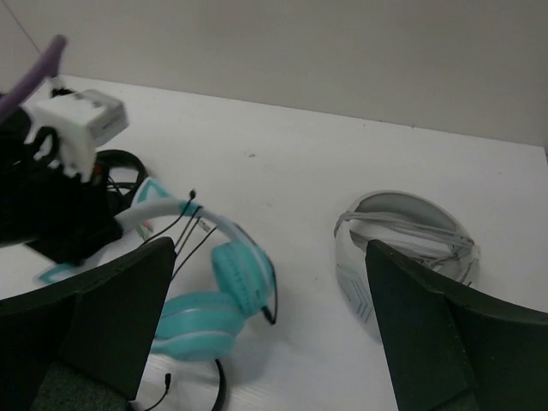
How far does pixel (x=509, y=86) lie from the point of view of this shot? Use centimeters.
I'd say 53.4 centimeters.
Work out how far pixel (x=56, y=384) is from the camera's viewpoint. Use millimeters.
Looks like 74 millimeters.
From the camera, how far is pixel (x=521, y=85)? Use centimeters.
Depth: 52.5 centimeters.
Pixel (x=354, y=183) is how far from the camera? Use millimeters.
It's about 591 millimeters away.
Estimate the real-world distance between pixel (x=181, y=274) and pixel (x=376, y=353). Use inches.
About 11.8 inches.
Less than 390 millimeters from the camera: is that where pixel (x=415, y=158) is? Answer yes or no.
no
